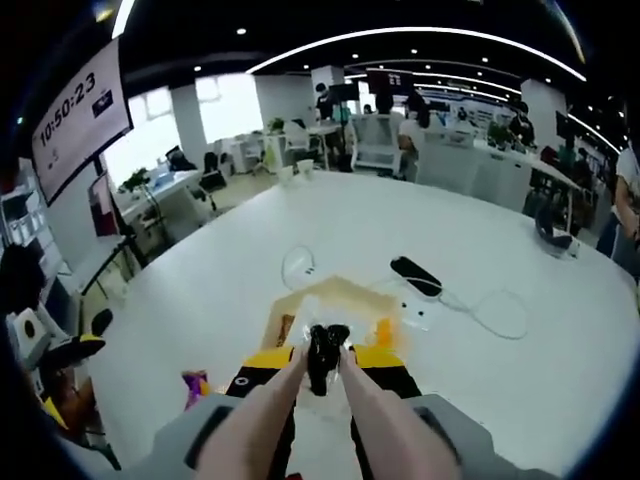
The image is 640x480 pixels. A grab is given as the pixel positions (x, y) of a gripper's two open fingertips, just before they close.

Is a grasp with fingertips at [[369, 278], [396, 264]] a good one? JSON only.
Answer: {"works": false, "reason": "finger_hits_object"}

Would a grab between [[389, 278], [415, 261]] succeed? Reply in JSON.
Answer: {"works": true}

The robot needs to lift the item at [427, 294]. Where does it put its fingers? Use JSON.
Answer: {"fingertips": [[403, 289], [427, 269]]}

